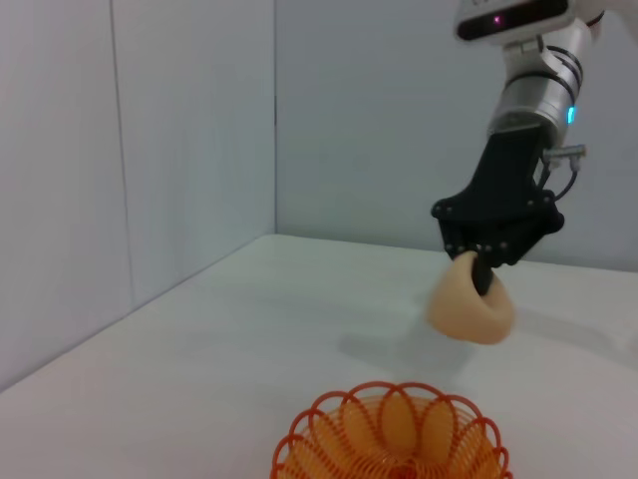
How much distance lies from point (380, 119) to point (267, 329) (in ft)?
1.376

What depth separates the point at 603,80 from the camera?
2.667ft

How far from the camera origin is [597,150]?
0.836 metres

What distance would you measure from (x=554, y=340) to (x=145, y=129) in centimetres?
49.8

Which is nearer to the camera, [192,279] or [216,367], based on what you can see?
[216,367]

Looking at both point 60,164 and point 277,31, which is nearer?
point 60,164

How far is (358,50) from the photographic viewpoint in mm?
914

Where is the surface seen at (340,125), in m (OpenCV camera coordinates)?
(0.044, -0.184, 0.956)

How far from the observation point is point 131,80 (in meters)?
0.638

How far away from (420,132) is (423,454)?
1.869 ft

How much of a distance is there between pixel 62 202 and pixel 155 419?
0.725 feet

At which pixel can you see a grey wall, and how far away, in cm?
(131, 151), 65.3 cm

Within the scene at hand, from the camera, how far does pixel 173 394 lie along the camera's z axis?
1.764ft

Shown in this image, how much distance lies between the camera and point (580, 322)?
0.698 meters

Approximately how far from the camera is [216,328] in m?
0.663

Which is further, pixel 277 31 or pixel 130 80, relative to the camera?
pixel 277 31

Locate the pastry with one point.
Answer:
(471, 304)

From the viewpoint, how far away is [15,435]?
0.477 meters

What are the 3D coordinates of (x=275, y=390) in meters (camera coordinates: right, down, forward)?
(-0.033, 0.134, 0.547)
